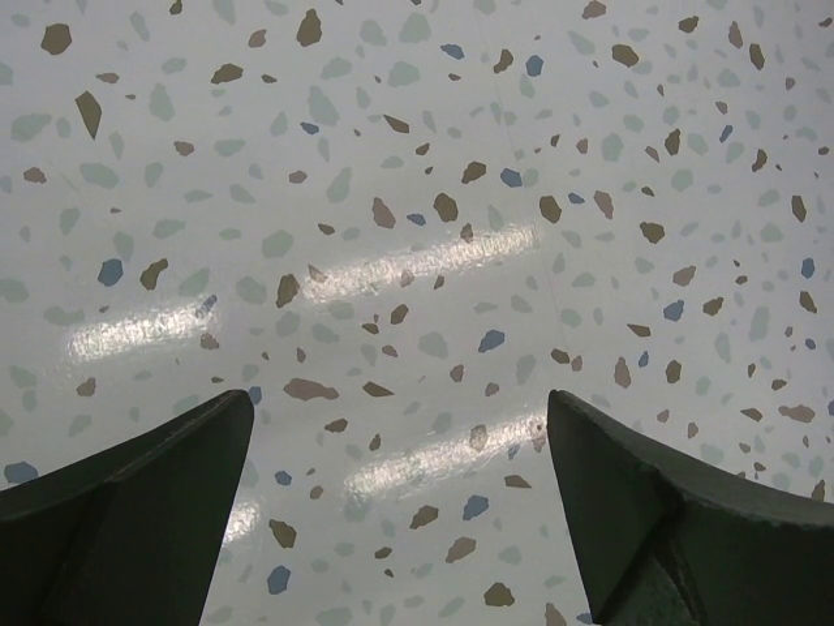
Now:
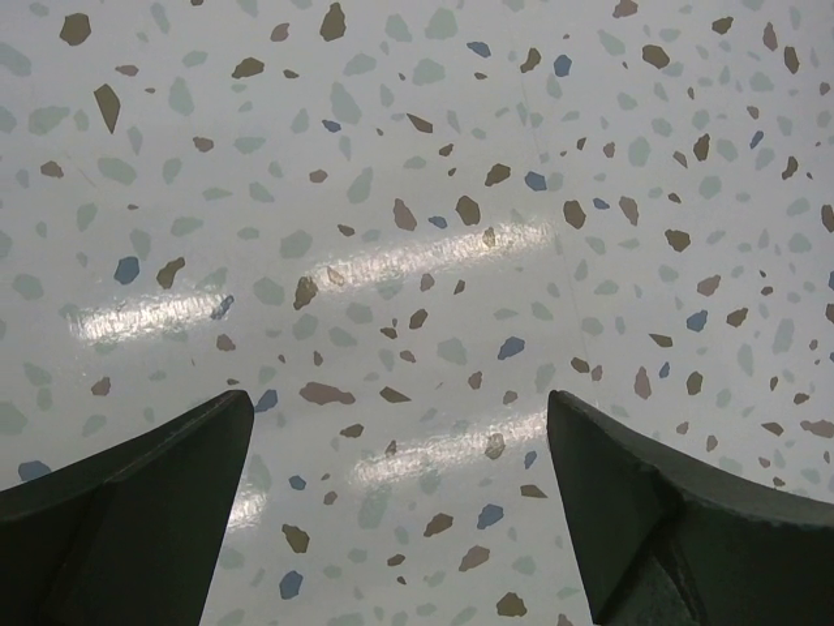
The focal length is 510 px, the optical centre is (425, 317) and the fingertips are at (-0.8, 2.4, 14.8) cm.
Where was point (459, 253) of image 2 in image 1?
[438, 248]
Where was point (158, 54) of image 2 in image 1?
[138, 61]
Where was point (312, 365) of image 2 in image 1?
[295, 362]
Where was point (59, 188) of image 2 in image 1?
[42, 193]
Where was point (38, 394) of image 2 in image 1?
[23, 396]
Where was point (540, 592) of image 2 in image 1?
[527, 582]
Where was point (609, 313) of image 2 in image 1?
[587, 305]
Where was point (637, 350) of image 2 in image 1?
[616, 340]
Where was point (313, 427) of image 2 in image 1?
[298, 422]
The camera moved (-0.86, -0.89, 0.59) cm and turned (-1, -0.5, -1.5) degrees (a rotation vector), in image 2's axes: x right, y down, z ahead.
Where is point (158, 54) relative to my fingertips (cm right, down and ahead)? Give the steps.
Same point in image 1: (138, 61)
Lens distortion: small
Without the rotation = (138, 61) rotated by (1, 0.5, 1.5) degrees = (148, 44)
Disparity in x = 148 - 158 = -10 px
Pixels from centre = 148 - 425 = -277 px
Depth = (focal length × move right - pixels from centre × move ahead) / disparity = (510 × (-0.86) - (-277) × 0.59) / (-10) = (-438.6 - (-163.43)) / (-10) = -275.17 / (-10) = 27.5 cm
Right of the camera ≈ -14.6 cm
Down from the camera ≈ -14.3 cm
From the fingertips = (right, down, depth) - fingertips = (-14.6, -14.3, 27.5) - (-0.8, 2.4, 14.8) = (-13.8, -16.7, 12.7) cm
Would the fingertips close on that exact spot? no
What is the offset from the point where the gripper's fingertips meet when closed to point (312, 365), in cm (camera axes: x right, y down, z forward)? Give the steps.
Same point in image 1: (295, 362)
Lens distortion: small, but the point shifts too little to triangulate reliably
Depth ≈ 29.1 cm
Right of the camera = (x - centre x) × depth / focal length = (312 - 425) × 29.1 / 510 = -6.4 cm
Down from the camera = (y - centre y) × depth / focal length = (365 - 317) × 29.1 / 510 = 2.7 cm
From the fingertips = (right, down, depth) - fingertips = (-6.4, 2.7, 29.1) - (-0.8, 2.4, 14.8) = (-5.6, 0.3, 14.3) cm
Would the fingertips close on that exact spot? no
